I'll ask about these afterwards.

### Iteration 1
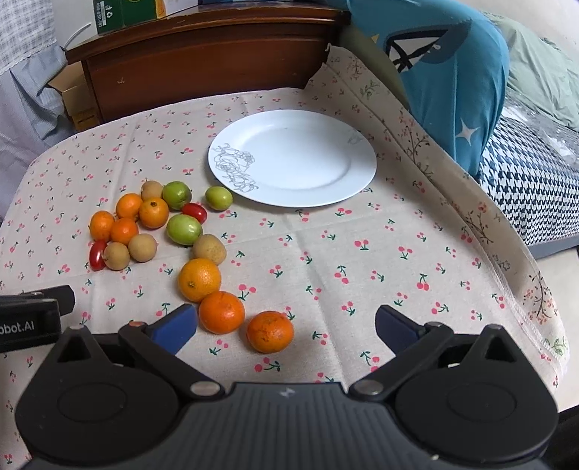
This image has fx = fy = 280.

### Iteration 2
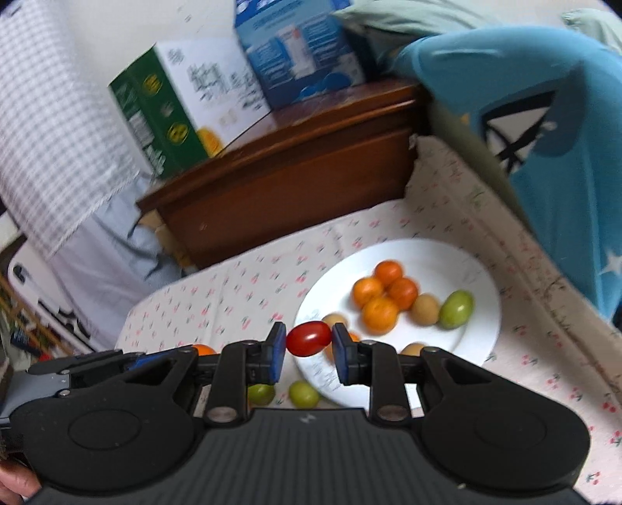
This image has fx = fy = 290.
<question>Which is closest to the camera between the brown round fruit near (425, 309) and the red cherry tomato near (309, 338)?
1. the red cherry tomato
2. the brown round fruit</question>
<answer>1</answer>
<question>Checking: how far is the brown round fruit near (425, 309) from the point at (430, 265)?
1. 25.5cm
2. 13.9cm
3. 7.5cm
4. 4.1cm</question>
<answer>3</answer>
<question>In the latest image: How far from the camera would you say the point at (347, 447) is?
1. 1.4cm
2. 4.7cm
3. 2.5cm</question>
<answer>2</answer>
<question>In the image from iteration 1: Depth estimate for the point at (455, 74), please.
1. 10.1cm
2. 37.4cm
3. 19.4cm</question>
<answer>3</answer>
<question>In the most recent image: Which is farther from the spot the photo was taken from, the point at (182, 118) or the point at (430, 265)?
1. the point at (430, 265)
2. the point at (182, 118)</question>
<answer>2</answer>
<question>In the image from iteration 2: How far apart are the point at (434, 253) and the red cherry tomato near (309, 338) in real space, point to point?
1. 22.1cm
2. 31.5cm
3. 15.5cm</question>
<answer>1</answer>
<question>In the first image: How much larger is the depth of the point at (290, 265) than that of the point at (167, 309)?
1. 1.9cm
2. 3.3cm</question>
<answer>2</answer>
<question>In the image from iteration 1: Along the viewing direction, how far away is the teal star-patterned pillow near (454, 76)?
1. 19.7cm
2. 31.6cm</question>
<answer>1</answer>
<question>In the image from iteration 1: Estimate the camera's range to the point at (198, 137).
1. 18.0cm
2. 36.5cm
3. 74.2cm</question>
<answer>2</answer>
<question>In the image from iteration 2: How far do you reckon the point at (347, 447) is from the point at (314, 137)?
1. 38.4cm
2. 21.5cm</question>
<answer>1</answer>
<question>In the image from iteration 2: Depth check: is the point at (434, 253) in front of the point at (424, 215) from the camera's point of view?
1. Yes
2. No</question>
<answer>1</answer>
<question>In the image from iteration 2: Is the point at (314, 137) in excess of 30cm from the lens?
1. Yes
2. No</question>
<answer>1</answer>
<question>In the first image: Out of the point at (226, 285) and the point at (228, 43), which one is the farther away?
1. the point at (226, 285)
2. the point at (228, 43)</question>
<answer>2</answer>
